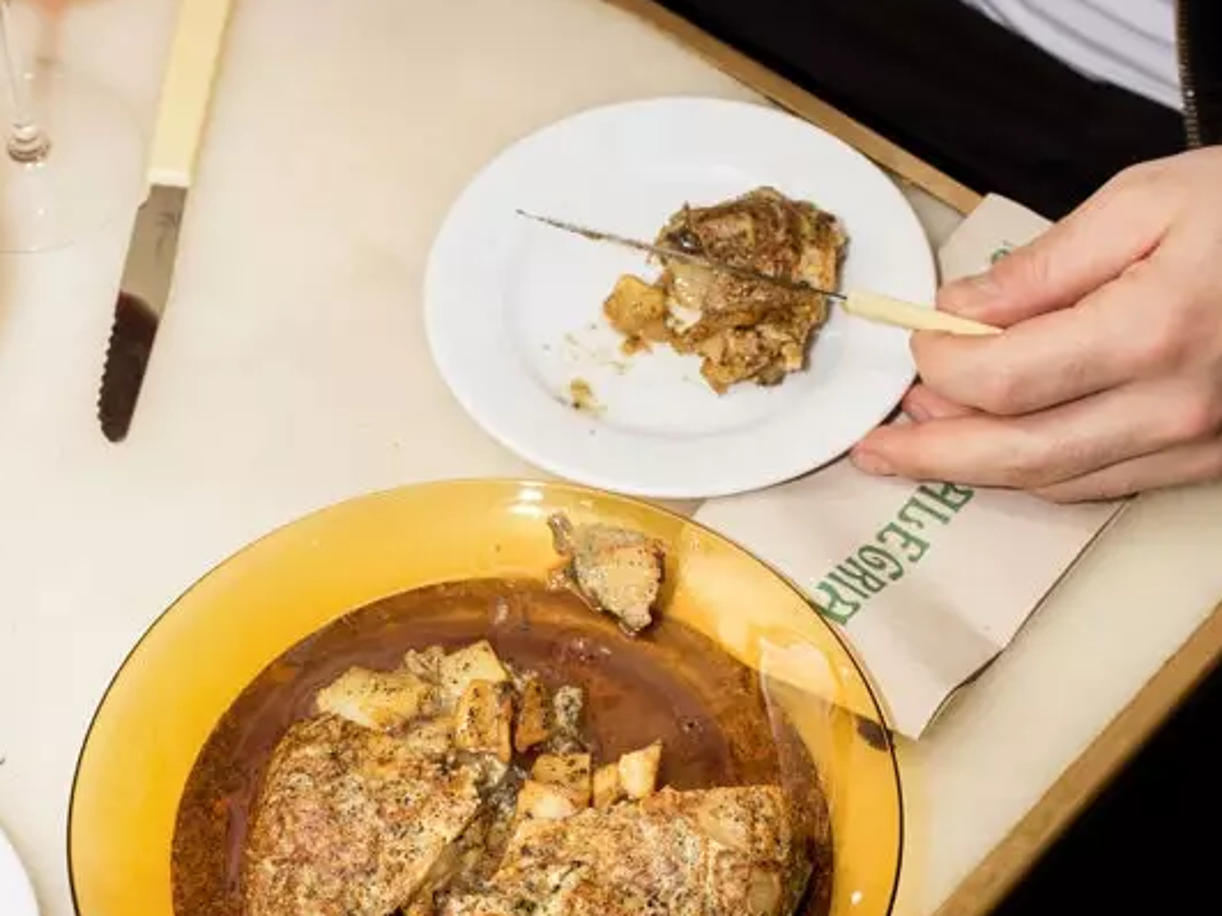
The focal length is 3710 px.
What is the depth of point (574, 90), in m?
1.41
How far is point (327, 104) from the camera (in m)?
1.41
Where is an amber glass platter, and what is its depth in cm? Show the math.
Position in the image: (452, 590)
Edge pixels: (70, 864), (891, 772)
Apparent size = √((891 - 70)² + (864 - 772)²) = 826 px
True size ≈ 27.3 cm
Depth = focal length · true size / apparent size = 3710 · 27.3 / 826 = 122.6 cm
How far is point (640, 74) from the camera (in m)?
1.41
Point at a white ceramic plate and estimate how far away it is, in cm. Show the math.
Position in the image: (564, 281)
Edge pixels: (426, 302), (928, 298)
Apparent size = √((928 - 426)² + (302 - 298)²) = 502 px
True size ≈ 18.1 cm
Depth = focal length · true size / apparent size = 3710 · 18.1 / 502 = 133.8 cm
